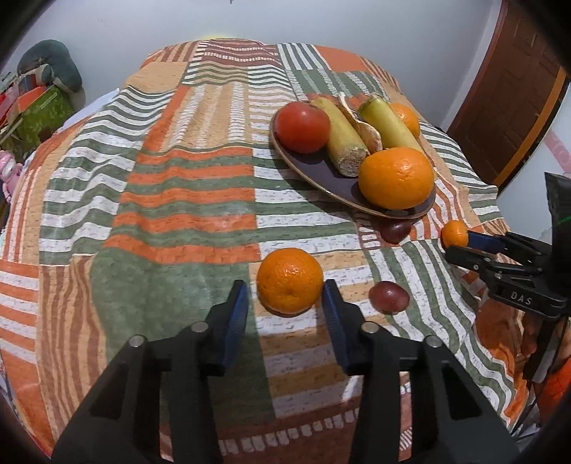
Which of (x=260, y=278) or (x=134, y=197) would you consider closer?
(x=260, y=278)

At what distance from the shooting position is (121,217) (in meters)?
0.132

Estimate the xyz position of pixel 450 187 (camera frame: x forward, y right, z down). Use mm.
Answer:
(229, 218, -56)

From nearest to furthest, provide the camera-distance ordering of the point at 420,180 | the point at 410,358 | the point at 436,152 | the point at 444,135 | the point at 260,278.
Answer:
1. the point at 410,358
2. the point at 260,278
3. the point at 420,180
4. the point at 436,152
5. the point at 444,135

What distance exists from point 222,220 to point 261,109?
0.182 metres

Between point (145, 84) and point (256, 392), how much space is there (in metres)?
0.434

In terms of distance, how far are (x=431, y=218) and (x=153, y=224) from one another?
25.8cm

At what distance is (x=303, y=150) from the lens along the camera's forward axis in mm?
181

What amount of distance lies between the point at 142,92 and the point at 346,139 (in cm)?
31.9

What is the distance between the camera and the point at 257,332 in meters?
0.115

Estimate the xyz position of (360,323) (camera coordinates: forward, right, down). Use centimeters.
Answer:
(8.2, 3.1, 3.9)

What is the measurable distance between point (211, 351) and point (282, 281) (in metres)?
0.050

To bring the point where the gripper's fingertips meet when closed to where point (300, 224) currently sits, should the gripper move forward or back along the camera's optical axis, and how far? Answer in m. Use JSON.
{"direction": "forward", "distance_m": 0.034}

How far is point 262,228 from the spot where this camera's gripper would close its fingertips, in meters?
0.047

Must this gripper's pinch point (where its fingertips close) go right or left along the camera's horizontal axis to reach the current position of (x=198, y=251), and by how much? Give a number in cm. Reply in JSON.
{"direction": "left", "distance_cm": 5.9}

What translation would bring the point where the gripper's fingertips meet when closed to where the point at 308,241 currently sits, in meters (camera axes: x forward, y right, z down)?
(0.025, 0.016, -0.026)

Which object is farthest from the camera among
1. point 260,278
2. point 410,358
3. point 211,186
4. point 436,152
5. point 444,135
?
point 444,135

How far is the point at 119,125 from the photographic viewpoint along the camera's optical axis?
181mm

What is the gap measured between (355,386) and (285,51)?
2.078ft

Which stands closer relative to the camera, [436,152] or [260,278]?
[260,278]

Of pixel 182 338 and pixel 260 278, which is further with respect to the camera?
pixel 260 278

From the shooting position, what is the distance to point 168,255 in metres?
0.132

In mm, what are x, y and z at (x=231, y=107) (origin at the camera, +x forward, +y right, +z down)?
(241, -71, -156)

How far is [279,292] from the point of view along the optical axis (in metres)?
0.107

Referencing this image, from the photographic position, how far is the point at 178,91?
10.04 inches

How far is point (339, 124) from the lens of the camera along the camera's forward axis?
188mm

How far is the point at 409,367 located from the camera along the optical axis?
2.43 inches
